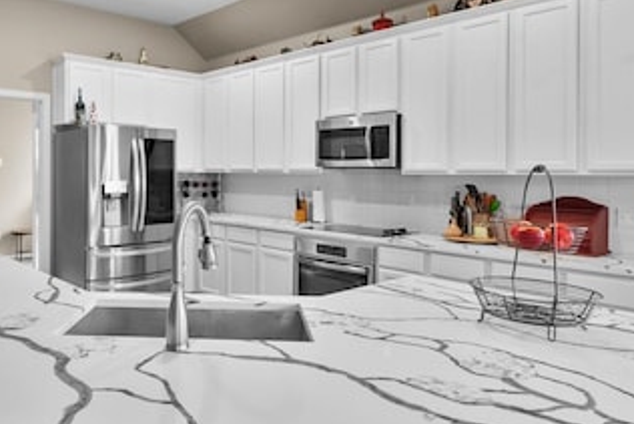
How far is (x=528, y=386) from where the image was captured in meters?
1.13

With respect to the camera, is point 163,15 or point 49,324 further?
point 163,15

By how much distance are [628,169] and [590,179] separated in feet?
1.37

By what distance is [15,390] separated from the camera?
0.94 metres

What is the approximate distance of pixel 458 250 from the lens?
347cm

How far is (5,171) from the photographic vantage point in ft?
21.3

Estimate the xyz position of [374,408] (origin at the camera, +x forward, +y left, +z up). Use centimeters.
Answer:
(99, -8, -33)

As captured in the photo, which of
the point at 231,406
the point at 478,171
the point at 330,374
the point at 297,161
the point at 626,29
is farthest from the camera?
the point at 297,161

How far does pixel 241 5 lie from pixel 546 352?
4386 millimetres

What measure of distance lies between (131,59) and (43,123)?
1.16 m

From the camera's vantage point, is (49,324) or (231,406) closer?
(231,406)

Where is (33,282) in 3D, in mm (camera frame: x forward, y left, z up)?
(1823, 999, -248)

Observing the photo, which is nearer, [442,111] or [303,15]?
[442,111]

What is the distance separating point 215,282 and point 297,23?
246cm

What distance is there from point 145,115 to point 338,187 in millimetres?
1889

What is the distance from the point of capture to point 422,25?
3.86 meters

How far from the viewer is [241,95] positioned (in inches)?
202

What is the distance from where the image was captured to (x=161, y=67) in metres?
5.26

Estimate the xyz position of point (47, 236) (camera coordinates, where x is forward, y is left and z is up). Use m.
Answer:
(4.53, 2.36, -0.21)

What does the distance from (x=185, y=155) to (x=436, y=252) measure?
2.77 m

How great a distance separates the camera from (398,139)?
4029 mm

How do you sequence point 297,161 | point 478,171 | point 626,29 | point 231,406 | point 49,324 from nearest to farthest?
point 231,406 → point 49,324 → point 626,29 → point 478,171 → point 297,161

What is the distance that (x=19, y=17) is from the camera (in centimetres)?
429
